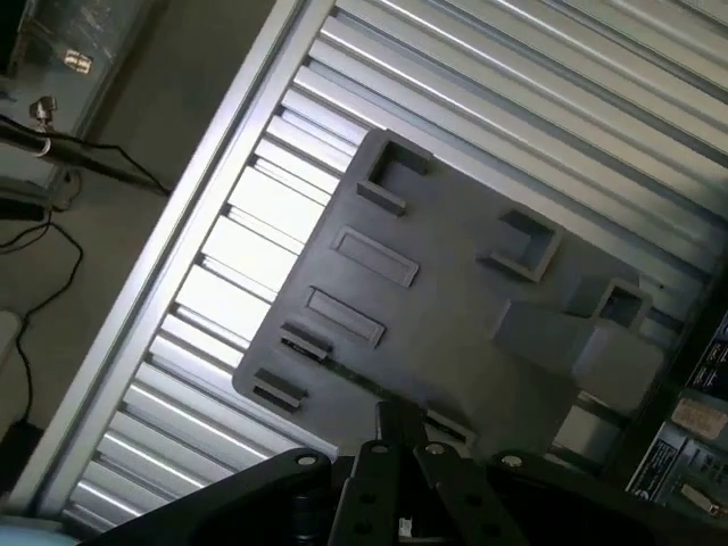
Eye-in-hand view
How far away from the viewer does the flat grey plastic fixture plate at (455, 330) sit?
It's about 307 mm away.
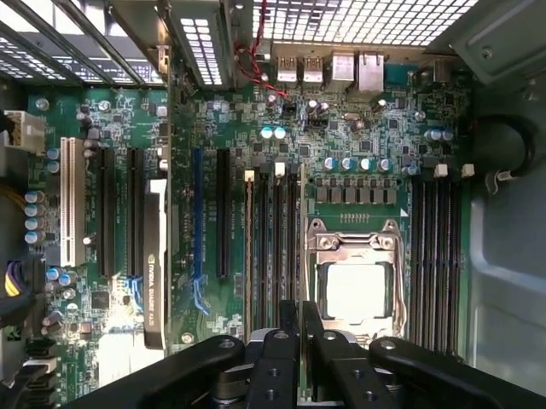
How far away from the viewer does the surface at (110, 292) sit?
It's about 237 mm away.
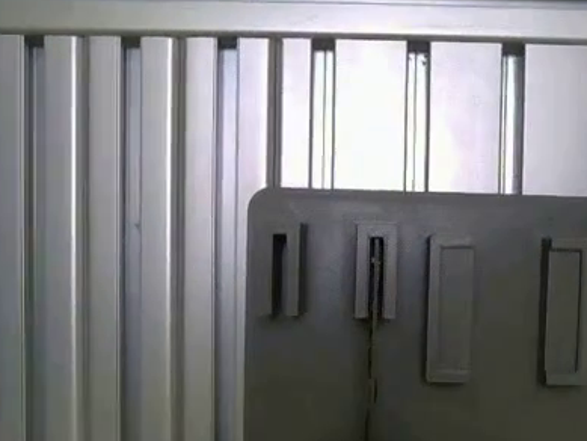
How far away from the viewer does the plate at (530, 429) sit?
It's about 226 mm away.
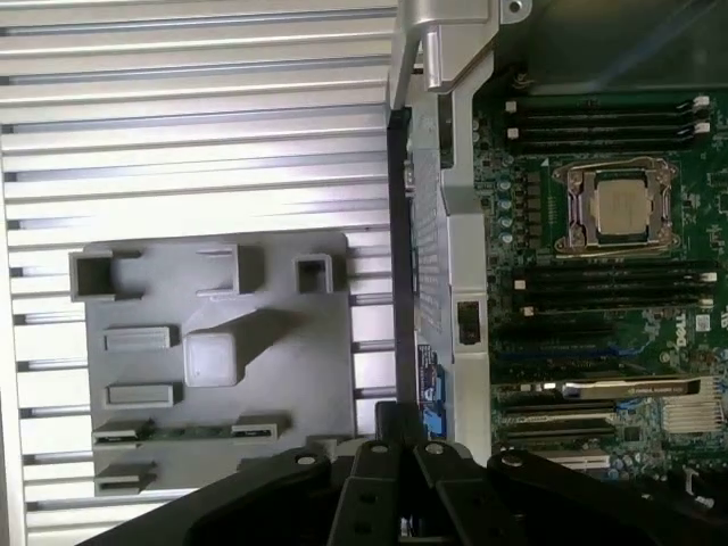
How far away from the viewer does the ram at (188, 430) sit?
It's about 367 mm away.
